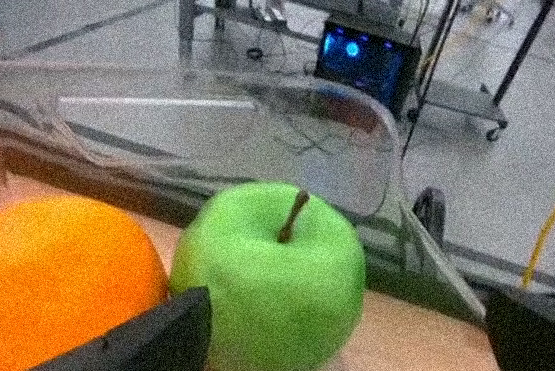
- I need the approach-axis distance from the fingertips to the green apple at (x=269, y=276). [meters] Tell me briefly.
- Close to 0.026 m.
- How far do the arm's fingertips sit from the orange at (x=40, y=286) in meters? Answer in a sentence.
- It measures 0.088 m.
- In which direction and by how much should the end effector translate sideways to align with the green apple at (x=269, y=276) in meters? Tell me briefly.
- Probably 0.023 m left.
